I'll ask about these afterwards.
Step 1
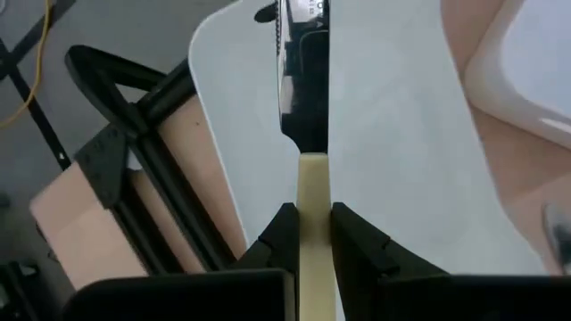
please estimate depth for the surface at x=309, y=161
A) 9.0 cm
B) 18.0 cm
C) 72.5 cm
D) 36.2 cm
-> A) 9.0 cm
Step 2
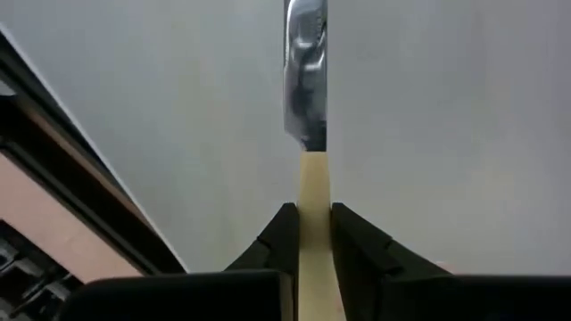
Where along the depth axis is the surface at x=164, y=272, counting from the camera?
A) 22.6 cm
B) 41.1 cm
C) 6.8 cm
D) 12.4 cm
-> A) 22.6 cm
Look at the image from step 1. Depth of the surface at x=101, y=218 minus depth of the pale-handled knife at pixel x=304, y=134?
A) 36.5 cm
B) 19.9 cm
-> B) 19.9 cm
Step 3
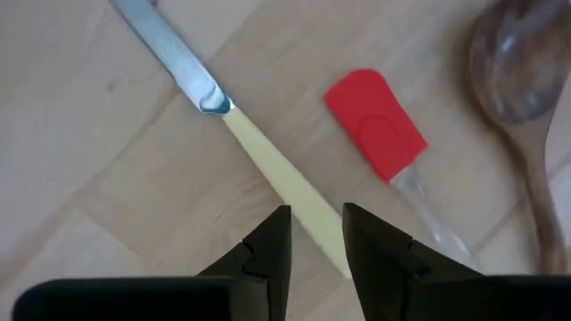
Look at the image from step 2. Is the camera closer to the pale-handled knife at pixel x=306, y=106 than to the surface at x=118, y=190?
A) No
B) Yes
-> B) Yes
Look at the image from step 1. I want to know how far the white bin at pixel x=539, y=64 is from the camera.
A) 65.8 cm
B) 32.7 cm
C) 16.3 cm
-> C) 16.3 cm
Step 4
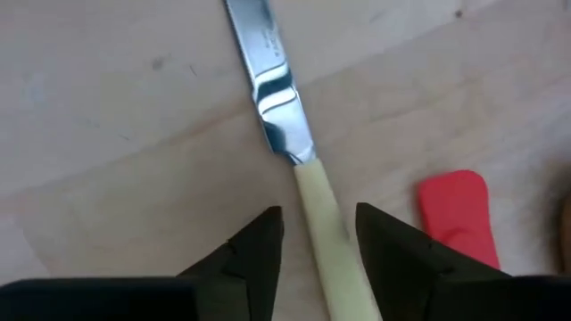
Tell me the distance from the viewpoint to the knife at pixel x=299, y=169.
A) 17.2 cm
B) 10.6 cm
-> B) 10.6 cm
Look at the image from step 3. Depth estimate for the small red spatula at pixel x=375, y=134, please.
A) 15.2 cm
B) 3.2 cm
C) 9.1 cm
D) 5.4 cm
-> A) 15.2 cm
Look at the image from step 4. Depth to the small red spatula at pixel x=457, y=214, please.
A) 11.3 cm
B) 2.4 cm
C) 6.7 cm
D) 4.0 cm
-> A) 11.3 cm
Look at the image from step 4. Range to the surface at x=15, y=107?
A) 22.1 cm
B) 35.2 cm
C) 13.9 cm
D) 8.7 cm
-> D) 8.7 cm
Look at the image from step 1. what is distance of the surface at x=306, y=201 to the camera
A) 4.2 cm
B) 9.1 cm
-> B) 9.1 cm
